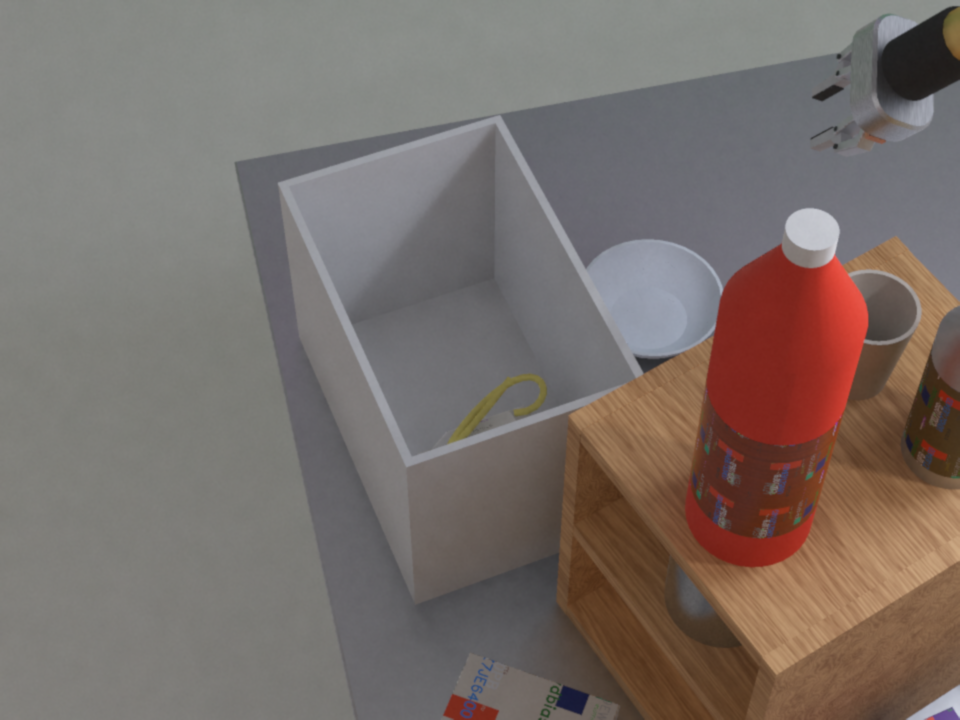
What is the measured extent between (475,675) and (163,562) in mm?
903

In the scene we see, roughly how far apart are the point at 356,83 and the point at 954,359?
67.41 inches

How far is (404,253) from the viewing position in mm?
1692

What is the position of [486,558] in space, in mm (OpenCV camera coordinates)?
(5, 166, 1567)

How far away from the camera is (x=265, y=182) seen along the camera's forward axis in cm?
184.9

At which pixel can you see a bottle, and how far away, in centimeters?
[775, 396], 111.0 centimeters

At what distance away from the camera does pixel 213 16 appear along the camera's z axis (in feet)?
9.45

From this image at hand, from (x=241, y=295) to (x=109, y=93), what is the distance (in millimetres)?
437

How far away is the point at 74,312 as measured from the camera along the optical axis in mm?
2557

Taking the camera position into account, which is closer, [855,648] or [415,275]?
[855,648]

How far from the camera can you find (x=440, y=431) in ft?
5.50

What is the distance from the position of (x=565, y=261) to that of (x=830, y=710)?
1.365 feet

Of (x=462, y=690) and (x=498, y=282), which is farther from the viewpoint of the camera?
(x=498, y=282)

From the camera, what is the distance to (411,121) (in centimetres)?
275.5

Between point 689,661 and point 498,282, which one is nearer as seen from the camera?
point 689,661

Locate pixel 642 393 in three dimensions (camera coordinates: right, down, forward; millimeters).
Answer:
(118, 24, 1360)

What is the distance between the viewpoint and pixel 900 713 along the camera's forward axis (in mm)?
1496

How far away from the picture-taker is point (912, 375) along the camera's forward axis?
136.9cm
